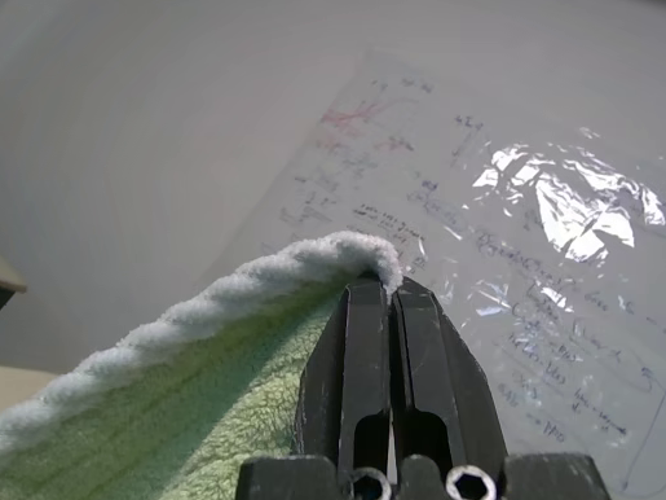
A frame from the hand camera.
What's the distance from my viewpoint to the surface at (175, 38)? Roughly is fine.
~1.8 metres
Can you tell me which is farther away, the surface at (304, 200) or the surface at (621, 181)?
The surface at (304, 200)
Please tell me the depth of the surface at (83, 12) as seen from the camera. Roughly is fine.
~2.0 metres
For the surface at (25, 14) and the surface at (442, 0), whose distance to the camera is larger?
The surface at (25, 14)
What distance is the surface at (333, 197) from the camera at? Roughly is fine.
~1.4 metres
